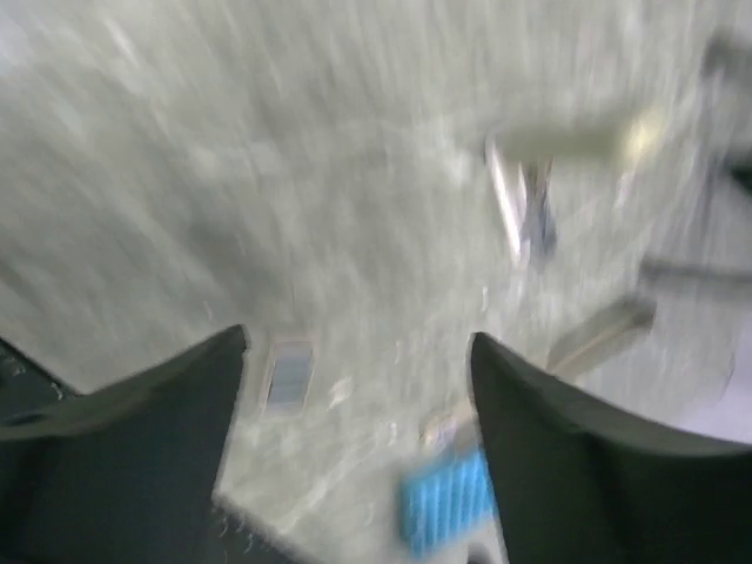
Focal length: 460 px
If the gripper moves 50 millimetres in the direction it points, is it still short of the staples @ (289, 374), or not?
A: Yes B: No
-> A
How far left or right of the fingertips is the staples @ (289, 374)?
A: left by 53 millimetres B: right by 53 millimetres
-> A
